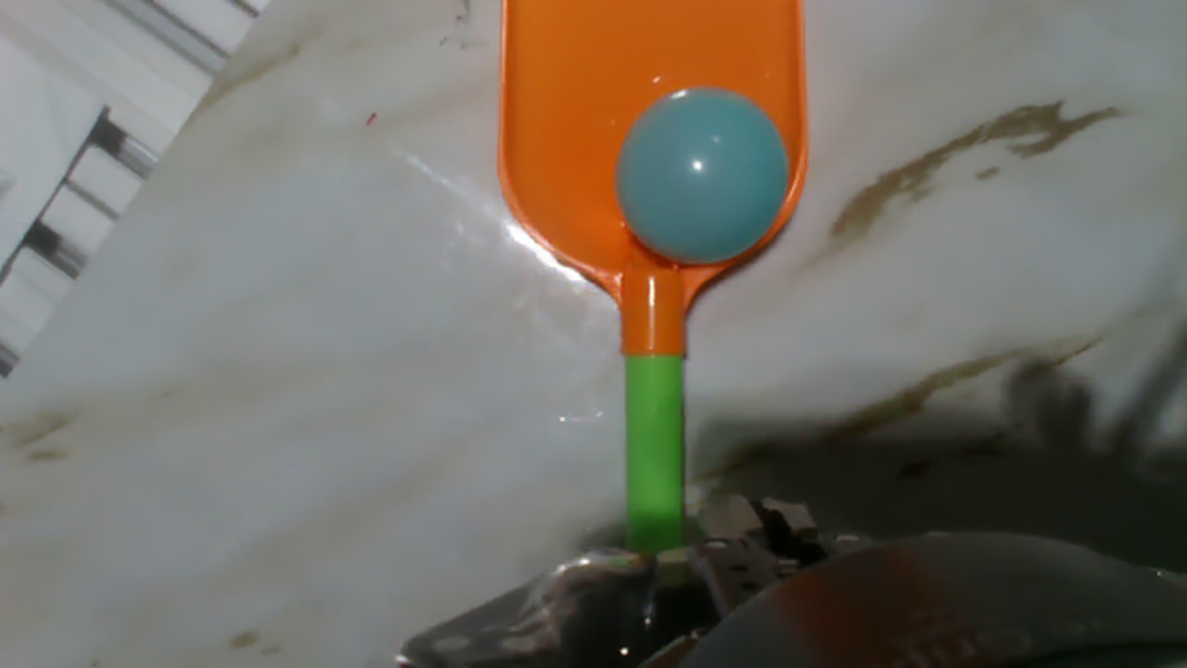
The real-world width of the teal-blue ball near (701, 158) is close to 5.3 cm.
